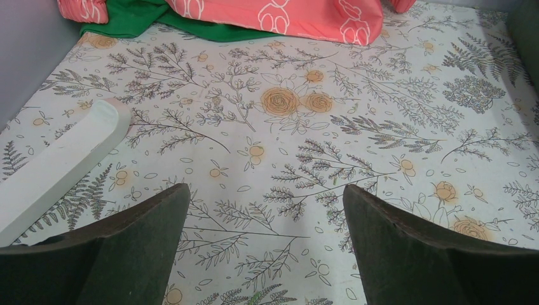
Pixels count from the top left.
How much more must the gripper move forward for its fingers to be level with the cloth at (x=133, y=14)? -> 26.7 centimeters
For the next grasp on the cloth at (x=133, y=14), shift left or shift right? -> left
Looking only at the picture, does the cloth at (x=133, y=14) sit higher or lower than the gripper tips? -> higher
